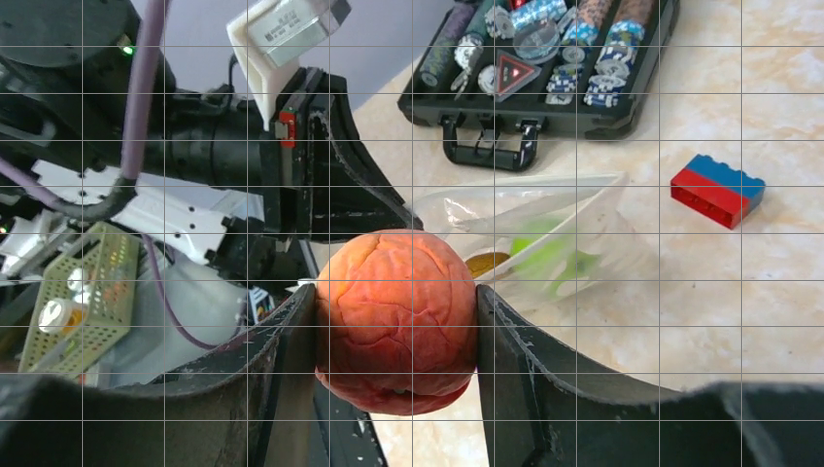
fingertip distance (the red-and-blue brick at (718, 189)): 377 mm
